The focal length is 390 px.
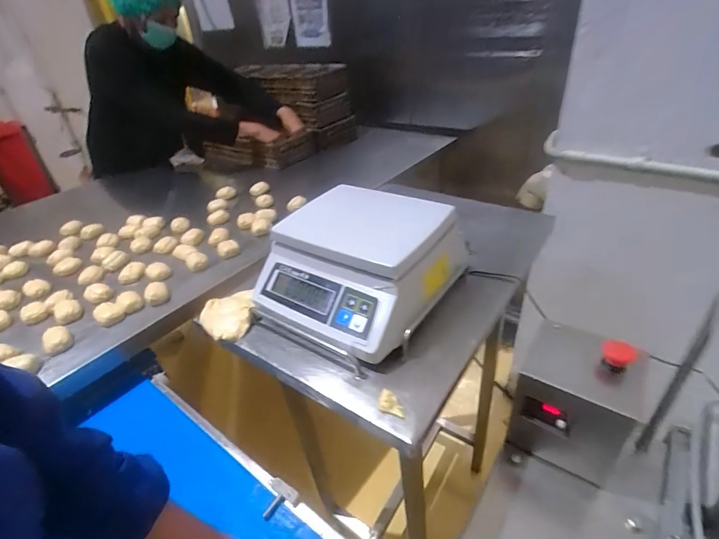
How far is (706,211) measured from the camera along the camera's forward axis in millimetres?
818

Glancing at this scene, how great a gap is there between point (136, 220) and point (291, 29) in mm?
1461

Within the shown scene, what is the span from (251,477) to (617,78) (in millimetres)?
1027

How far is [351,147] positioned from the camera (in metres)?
1.394

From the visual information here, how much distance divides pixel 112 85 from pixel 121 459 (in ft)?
5.608

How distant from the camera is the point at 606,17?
72.7cm

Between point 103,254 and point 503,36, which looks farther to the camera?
point 503,36

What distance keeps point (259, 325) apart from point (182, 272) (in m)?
0.407

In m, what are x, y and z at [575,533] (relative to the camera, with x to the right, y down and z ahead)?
(0.304, 0.371, 0.550)

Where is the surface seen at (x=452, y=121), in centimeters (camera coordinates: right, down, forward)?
(49.1, -78.3, 206.0)

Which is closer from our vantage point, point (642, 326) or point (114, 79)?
point (642, 326)

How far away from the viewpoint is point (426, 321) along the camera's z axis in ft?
2.055

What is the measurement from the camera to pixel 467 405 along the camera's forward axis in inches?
65.72

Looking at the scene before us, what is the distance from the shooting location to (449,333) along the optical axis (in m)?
0.581

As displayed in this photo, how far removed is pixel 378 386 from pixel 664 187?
2.576ft

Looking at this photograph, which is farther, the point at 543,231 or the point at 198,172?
the point at 198,172

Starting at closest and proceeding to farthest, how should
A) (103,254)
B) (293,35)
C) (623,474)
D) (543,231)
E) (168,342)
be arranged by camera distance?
1. (623,474)
2. (543,231)
3. (103,254)
4. (168,342)
5. (293,35)

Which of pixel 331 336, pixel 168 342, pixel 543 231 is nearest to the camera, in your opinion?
pixel 331 336

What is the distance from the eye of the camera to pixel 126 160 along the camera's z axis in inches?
66.03

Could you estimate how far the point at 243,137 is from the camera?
145.4 centimetres

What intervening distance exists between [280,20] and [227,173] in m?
0.995

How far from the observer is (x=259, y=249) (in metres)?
1.019

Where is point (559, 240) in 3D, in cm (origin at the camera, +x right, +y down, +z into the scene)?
(54.7, -7.9, 106.5)
